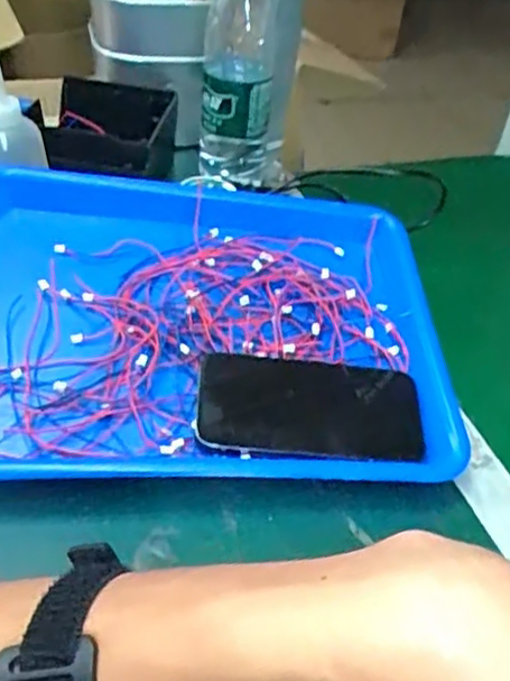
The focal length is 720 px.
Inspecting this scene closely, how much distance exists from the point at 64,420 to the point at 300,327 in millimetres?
173

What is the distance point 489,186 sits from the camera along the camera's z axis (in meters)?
0.917

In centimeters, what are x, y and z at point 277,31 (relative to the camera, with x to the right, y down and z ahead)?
(1.9, -26.8, 61.4)

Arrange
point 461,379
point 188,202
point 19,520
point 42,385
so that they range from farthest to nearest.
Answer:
point 461,379
point 188,202
point 42,385
point 19,520

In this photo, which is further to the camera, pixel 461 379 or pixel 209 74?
pixel 461 379

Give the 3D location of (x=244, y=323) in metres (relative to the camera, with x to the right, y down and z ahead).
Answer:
(-0.007, -0.012, 0.505)

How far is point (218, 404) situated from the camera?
0.459 meters

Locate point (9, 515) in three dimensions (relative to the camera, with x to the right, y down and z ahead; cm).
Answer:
(-13.8, 9.8, 41.2)

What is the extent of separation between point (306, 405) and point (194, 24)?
41.0 centimetres

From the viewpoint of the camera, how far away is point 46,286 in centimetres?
50.0

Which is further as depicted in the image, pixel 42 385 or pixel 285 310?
pixel 285 310

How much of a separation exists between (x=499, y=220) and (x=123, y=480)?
71.6 centimetres

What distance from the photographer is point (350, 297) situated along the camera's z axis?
532 mm

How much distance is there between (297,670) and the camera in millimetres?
206

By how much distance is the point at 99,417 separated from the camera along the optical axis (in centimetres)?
44.8

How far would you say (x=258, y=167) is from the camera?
0.682 metres

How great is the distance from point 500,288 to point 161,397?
691 millimetres

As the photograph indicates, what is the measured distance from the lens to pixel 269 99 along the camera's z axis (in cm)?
64.0

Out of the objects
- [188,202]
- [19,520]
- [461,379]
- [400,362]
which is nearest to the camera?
[19,520]

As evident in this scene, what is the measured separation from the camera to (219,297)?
514mm

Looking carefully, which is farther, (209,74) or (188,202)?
(209,74)

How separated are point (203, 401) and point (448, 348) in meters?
0.693

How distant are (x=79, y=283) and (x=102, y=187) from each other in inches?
3.34
